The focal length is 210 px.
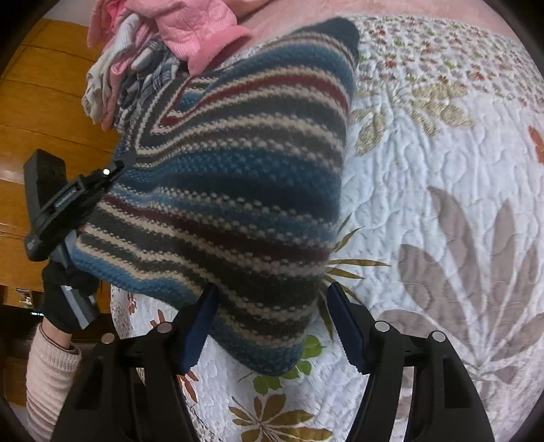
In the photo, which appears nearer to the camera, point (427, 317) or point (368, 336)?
point (368, 336)

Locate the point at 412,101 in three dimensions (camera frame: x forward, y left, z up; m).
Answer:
(0.121, -0.119, 0.110)

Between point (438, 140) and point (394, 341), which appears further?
point (438, 140)

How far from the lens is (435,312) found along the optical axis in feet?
0.310

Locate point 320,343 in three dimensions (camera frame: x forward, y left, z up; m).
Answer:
(0.142, -0.037, -0.086)

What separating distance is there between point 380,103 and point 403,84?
0.035 meters

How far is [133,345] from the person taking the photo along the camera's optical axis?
64 mm

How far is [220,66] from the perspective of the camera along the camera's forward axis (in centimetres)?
30.9

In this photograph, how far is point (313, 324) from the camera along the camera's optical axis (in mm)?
146

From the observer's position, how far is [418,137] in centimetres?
11.6

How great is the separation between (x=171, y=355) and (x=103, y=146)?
1.823 meters

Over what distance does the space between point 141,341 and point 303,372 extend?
5.27 inches

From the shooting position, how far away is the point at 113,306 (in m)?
0.527

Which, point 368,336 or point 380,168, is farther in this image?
point 380,168

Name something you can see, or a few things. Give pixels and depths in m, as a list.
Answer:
- floral quilt (425, 177): 0.113 m

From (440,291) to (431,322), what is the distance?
0.81 inches

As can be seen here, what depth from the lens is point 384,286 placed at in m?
0.124

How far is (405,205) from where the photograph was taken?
0.400ft
